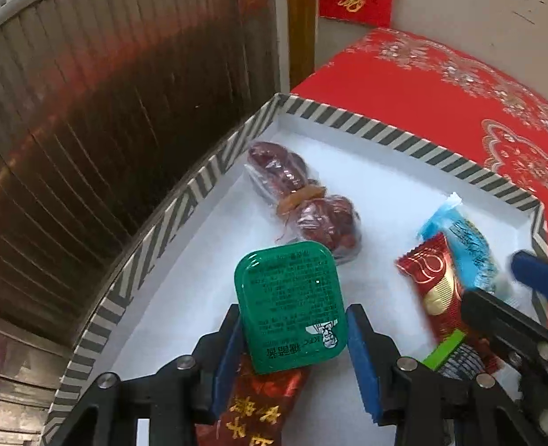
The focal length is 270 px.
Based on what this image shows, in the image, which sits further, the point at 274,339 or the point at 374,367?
the point at 274,339

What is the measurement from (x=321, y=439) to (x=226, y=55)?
54.5 cm

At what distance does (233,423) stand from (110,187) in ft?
1.185

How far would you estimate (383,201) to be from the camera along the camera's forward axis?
176 mm

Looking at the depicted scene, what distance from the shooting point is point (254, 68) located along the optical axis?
52.2 cm

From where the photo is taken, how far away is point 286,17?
470mm

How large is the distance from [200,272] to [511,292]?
0.192m

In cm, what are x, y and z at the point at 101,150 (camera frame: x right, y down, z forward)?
(-23.4, -10.1, 30.6)

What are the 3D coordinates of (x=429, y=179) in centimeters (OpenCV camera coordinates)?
(11.3, -3.4, 17.6)

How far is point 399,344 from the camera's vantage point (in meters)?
0.125

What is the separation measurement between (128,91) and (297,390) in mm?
385

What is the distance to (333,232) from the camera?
122 mm

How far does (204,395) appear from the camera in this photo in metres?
0.066

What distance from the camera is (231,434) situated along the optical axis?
3.44 inches

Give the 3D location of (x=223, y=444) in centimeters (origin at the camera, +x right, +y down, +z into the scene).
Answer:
(-2.4, 9.2, 8.6)

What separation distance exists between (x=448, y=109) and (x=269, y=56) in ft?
1.431

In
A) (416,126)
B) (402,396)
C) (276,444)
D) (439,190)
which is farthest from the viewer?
(416,126)

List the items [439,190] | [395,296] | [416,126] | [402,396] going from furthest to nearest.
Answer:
[416,126], [439,190], [395,296], [402,396]

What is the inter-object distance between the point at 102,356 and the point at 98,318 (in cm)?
2.6

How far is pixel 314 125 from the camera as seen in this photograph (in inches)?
7.81

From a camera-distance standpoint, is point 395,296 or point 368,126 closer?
point 395,296

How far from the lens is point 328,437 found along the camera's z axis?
10.2cm

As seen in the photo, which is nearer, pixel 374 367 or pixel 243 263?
pixel 374 367
